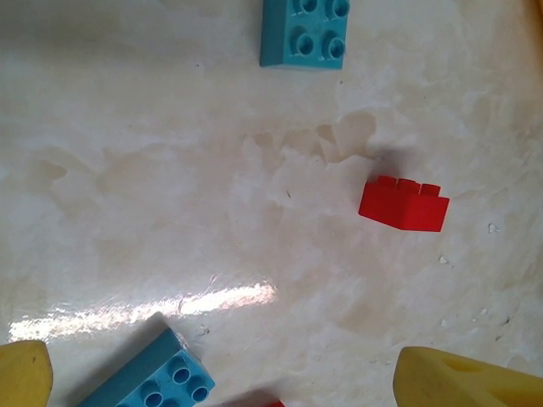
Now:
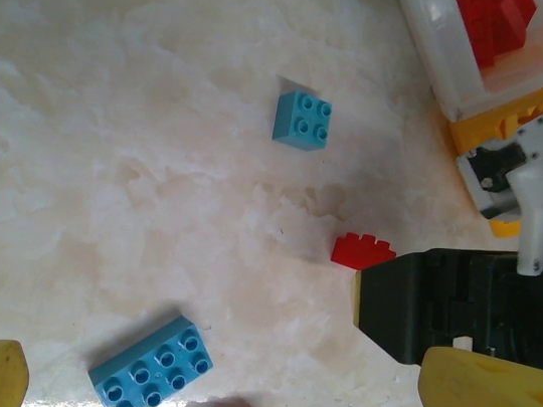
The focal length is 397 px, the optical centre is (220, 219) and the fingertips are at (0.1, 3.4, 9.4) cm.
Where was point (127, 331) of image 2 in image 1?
[102, 362]
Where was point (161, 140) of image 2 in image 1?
[86, 110]
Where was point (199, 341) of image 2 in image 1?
[191, 368]
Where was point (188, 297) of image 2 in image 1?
[173, 306]
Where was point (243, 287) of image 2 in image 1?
[245, 276]
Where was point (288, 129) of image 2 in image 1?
[282, 51]
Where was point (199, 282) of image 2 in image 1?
[184, 285]
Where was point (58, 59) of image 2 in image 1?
out of view
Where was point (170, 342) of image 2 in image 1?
[155, 376]
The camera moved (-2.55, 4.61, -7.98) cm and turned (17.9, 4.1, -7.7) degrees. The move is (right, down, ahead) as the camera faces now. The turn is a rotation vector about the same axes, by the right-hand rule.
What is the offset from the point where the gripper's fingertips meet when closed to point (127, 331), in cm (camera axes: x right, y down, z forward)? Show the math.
Same point in image 1: (102, 362)
Lens distortion: small
Corrected for the turn = (102, 362) rotated by (-17.9, -4.1, 7.7) degrees = (13, 508)
Shift in y = 508 - 331 = 177 px
Pixels from centre = 508 - 219 = 289 px
Depth = (focal length * move down - pixels from centre * move ahead) / shift = (397 * 4.61 - 289 * (-7.98)) / 177 = (1830.17 - (-2306.22)) / 177 = 4136.39 / 177 = 23.4 cm
Right of the camera = (x - centre x) * depth / focal length = (127 - 220) * 23.4 / 397 = -5.5 cm
Down from the camera = (y - centre y) * depth / focal length = (331 - 219) * 23.4 / 397 = 6.6 cm
From the fingertips = (right, down, depth) - fingertips = (-5.5, 6.6, 23.4) - (0.1, 3.4, 9.4) = (-5.6, 3.2, 14.0) cm
Between the fingers? no
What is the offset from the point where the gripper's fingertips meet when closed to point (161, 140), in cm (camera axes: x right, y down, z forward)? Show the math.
Same point in image 1: (86, 110)
Lens distortion: small
Corrected for the turn = (86, 110) rotated by (-17.9, -4.1, 7.7) degrees = (67, 217)
Shift in x = 67 - 161 = -94 px
Pixels from centre = 67 - 220 = -153 px
Depth = (focal length * move right - pixels from centre * move ahead) / shift = (397 * (-2.55) - (-153) * (-7.98)) / (-94) = (-1012.35 - 1220.94) / (-94) = -2233.29 / (-94) = 23.8 cm
Right of the camera = (x - centre x) * depth / focal length = (161 - 220) * 23.8 / 397 = -3.5 cm
Down from the camera = (y - centre y) * depth / focal length = (140 - 219) * 23.8 / 397 = -4.7 cm
From the fingertips = (right, down, depth) - fingertips = (-3.5, -4.7, 23.8) - (0.1, 3.4, 9.4) = (-3.6, -8.1, 14.4) cm
Between the fingers? no
